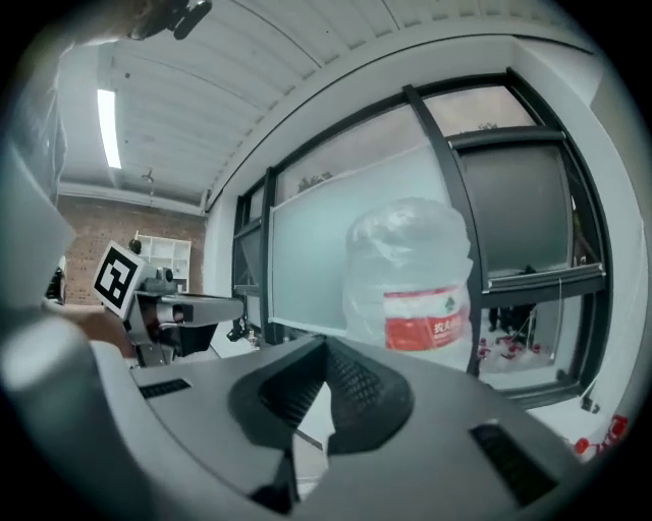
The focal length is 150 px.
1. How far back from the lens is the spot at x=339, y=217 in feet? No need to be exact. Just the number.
4
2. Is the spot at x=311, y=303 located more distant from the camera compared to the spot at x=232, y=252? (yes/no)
No.
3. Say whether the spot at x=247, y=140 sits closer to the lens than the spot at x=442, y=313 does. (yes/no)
No.
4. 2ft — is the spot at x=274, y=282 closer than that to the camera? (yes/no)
No.
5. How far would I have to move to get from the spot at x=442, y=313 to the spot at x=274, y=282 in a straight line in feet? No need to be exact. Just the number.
5
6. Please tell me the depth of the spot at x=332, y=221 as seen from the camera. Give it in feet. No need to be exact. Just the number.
4
